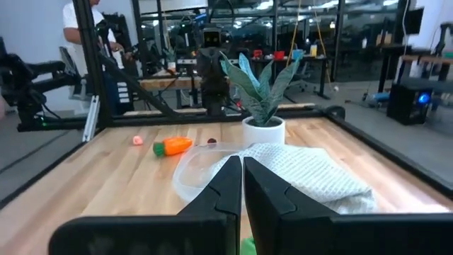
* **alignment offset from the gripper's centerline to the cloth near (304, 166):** Right: 12 cm / down: 13 cm.
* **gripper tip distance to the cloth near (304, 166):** 29 cm.
